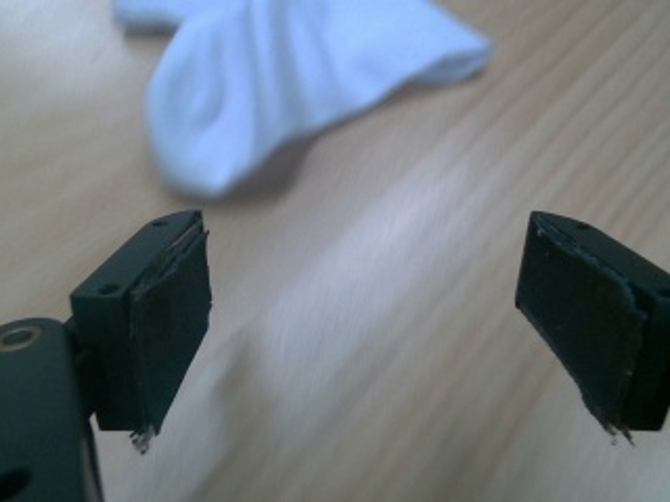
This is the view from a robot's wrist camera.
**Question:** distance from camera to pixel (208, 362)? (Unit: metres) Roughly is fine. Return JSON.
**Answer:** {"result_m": 0.13}

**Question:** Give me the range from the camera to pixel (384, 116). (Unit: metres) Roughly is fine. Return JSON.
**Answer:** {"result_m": 0.17}

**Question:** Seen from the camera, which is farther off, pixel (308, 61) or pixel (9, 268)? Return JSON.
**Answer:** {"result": "pixel (308, 61)"}

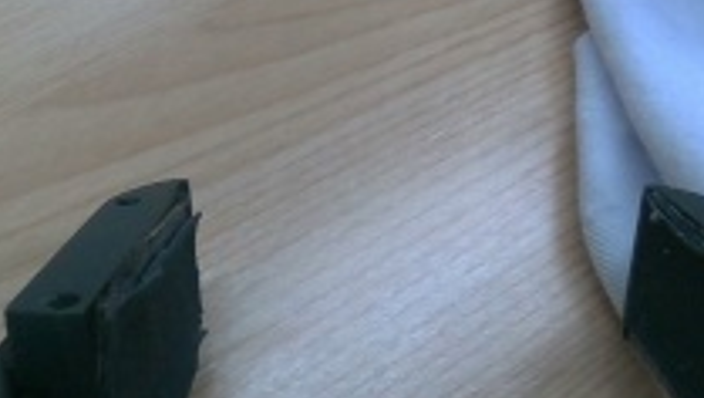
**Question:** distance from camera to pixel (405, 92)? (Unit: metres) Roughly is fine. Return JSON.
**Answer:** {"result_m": 0.14}

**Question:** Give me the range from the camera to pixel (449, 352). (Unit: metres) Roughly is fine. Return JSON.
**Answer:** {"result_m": 0.11}

